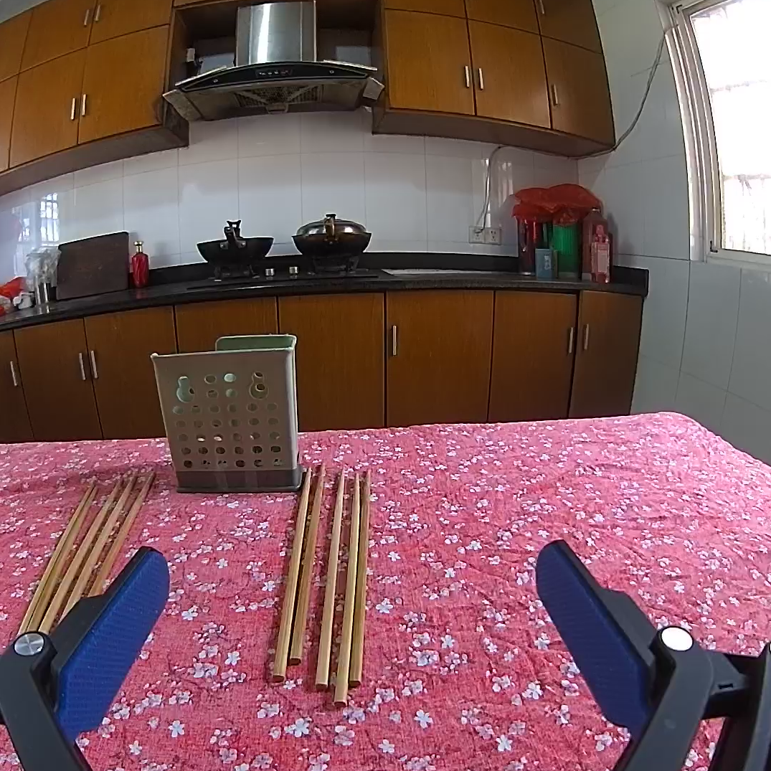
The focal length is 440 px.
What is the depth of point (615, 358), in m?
1.649
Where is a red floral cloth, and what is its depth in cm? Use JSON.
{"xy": [471, 746], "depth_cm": 17.2}
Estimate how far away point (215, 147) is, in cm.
171.9
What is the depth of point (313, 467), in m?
0.470
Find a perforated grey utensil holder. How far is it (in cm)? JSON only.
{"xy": [229, 403], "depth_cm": 38.7}
